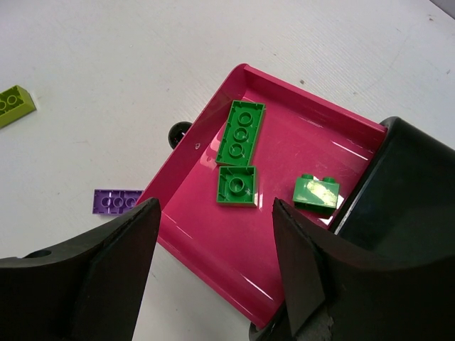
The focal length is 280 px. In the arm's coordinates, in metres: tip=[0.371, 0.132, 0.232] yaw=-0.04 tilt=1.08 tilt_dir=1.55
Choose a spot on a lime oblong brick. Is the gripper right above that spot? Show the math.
Lime oblong brick: pixel (16, 102)
Going straight down, the gripper lands at: (223, 214)
Offset right in the image ≈ -0.293 m
Offset up in the image ≈ 0.154 m
Image right, in the arm's axes = (cos(yaw), sin(yaw)) = (cos(-0.04), sin(-0.04)) = (0.999, -0.040)
Image up, in the arm's axes = (-sin(yaw), cos(yaw)) = (0.040, 0.999)
Move = offset right × image right + offset up × image up = -0.293 × (0.999, -0.040) + 0.154 × (0.040, 0.999) = (-0.287, 0.166) m
Target = tip + move = (0.371, 0.132) + (-0.287, 0.166) = (0.084, 0.298) m
Distance to move = √((-0.287)² + 0.166²) = 0.332 m
Lined up (within 0.02 m)? 0.332 ≥ 0.02, so no
